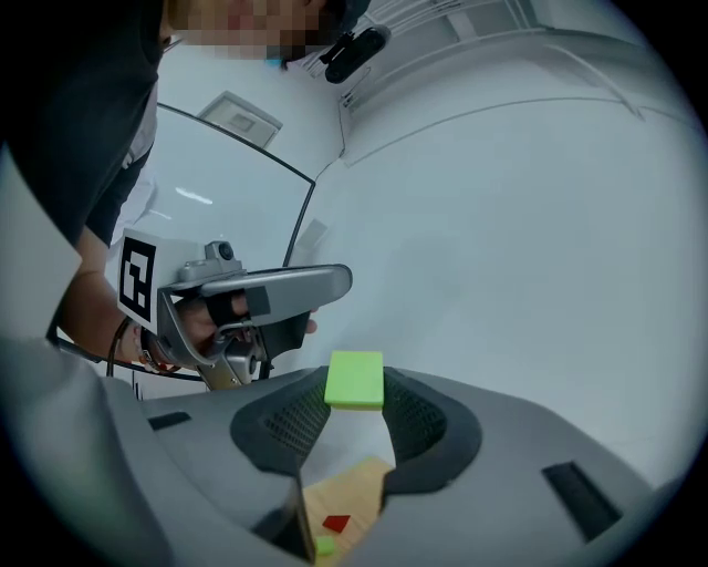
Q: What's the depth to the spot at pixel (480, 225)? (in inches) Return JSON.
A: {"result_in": 15.1}
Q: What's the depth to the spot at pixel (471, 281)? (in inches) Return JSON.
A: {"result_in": 14.7}
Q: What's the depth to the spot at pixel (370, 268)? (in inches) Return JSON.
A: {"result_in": 24.1}
